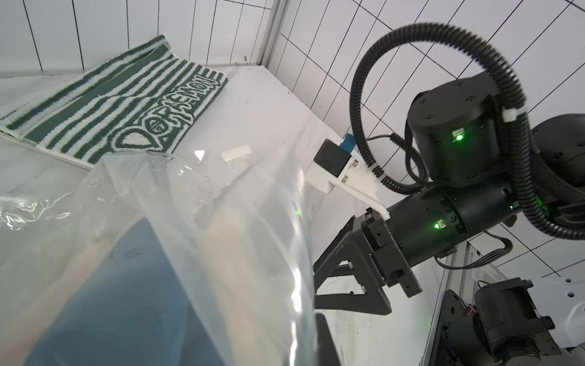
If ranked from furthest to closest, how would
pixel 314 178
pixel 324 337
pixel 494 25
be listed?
pixel 494 25
pixel 314 178
pixel 324 337

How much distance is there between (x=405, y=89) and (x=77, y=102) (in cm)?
62.3

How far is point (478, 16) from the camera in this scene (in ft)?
1.51

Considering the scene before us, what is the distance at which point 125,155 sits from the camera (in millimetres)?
341

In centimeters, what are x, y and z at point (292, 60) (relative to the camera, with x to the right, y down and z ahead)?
(0.3, -33.3, 72.1)

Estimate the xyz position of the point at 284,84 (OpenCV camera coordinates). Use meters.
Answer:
(-0.021, -0.284, 0.764)

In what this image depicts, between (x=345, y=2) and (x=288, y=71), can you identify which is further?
(x=288, y=71)

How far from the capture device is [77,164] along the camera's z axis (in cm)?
32.3

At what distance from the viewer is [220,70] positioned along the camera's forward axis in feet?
2.07

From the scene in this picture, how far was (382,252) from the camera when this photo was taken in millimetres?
193

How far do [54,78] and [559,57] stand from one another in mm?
843

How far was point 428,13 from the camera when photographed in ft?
1.65

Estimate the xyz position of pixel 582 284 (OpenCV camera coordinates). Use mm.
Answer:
(343, 113, 277)

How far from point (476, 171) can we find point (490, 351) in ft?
1.03

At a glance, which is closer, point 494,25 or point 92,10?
point 92,10

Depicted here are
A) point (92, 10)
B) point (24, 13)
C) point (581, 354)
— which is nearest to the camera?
point (24, 13)

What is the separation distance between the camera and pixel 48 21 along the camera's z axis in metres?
0.38

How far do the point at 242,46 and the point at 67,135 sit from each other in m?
0.48

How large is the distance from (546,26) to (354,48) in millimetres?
352

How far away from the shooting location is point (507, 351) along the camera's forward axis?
11.89 inches

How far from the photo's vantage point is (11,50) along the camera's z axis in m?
0.37

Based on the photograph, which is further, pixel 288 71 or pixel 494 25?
pixel 288 71

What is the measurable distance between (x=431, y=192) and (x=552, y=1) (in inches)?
18.60
